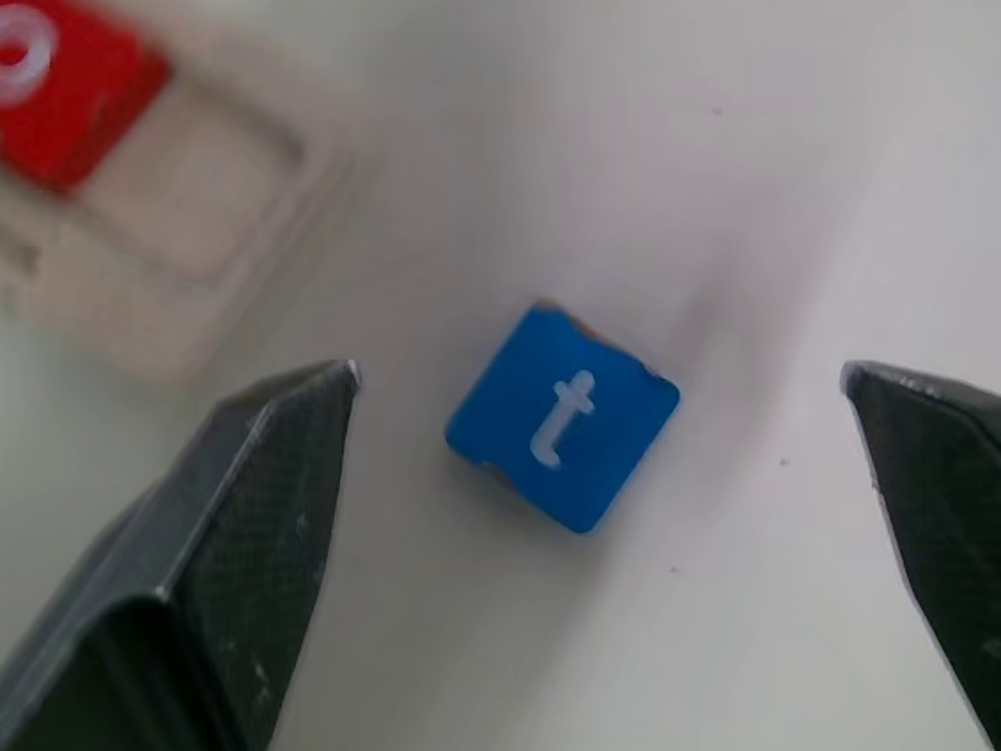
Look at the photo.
Q: If the camera image were flipped horizontally, on which side of the blue block near (566, 411) would the red block near (75, 78) appear, right or left?
A. left
B. right
A: B
Q: If the red block near (75, 78) tows the blue block near (566, 411) behind it, which way is the pair heading in the image, left or right?
A. right
B. left
A: B
Q: Reading the photo row by row from the bottom, which of the blue block near (566, 411) or the red block near (75, 78) would you reach first?
A. the red block
B. the blue block
A: B
